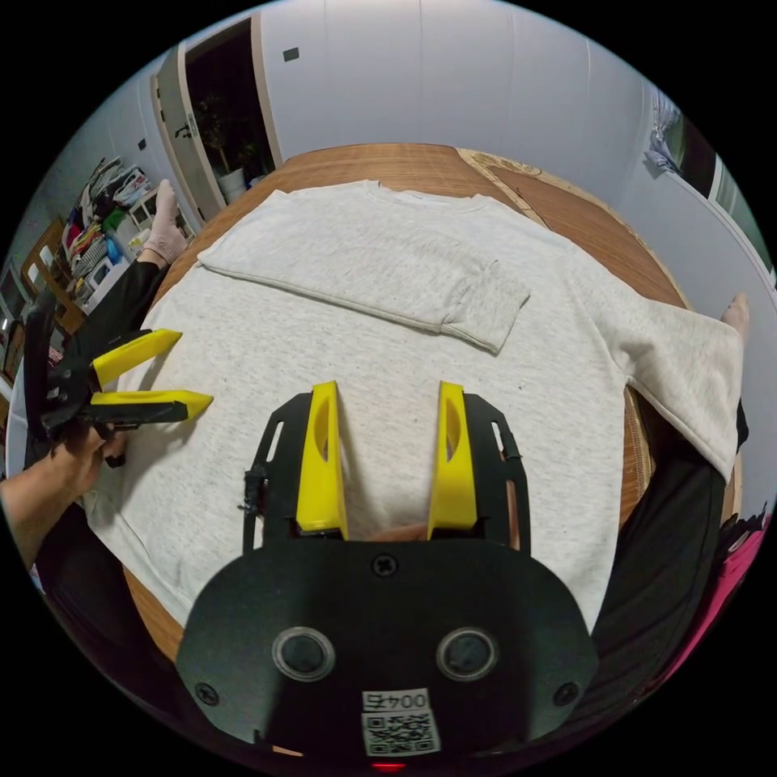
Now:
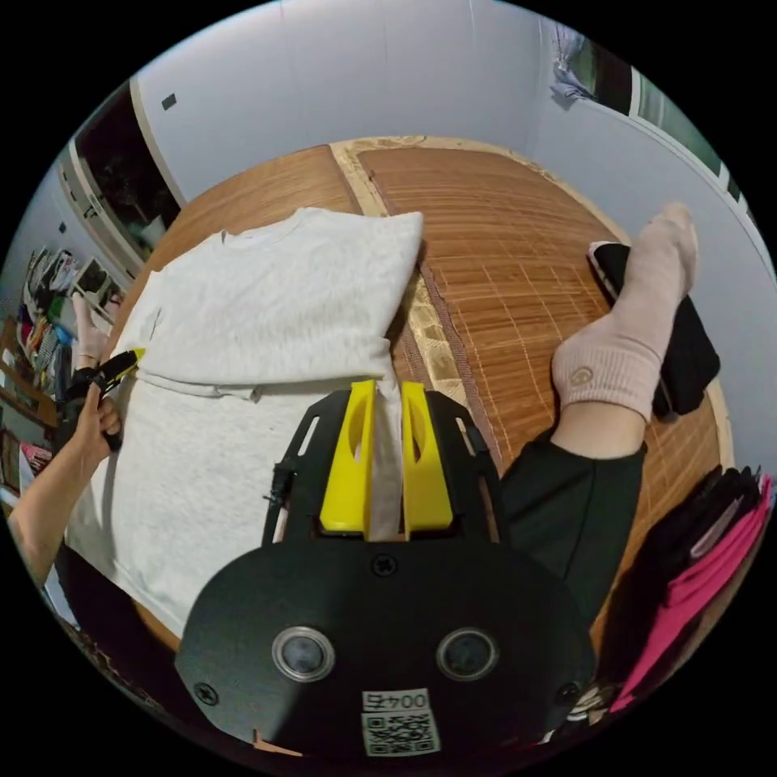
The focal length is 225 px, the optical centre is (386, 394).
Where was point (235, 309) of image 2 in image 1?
[444, 252]
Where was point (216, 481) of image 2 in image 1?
[429, 438]
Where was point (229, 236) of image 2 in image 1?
[385, 188]
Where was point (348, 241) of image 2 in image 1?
[543, 244]
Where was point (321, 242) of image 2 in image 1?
[515, 233]
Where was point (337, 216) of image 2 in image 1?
[520, 217]
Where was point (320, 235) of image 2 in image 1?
[511, 227]
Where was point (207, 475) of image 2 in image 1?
[410, 427]
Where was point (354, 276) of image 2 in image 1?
[564, 277]
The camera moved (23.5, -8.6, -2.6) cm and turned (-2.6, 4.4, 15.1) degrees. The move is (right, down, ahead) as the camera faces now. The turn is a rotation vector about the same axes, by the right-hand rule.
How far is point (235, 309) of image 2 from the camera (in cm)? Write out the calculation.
Same point in image 1: (444, 252)
Lens distortion: too large to triangulate
Depth ≈ 28.3 cm
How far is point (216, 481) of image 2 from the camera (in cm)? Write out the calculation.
Same point in image 1: (429, 438)
Lens distortion: too large to triangulate
Depth ≈ 21.4 cm
